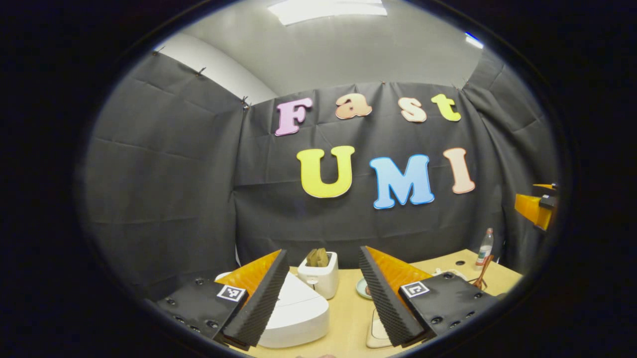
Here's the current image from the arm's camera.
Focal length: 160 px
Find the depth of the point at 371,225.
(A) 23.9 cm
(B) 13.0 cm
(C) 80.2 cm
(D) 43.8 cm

C

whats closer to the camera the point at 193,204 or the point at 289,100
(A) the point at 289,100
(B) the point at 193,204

B

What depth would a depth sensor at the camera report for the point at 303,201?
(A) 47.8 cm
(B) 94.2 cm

B

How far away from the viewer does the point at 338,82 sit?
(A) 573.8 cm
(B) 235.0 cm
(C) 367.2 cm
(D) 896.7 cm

B

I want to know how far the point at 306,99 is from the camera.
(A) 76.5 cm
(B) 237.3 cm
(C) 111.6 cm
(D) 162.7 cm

C

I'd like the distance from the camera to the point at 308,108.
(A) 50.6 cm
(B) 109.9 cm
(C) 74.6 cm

B

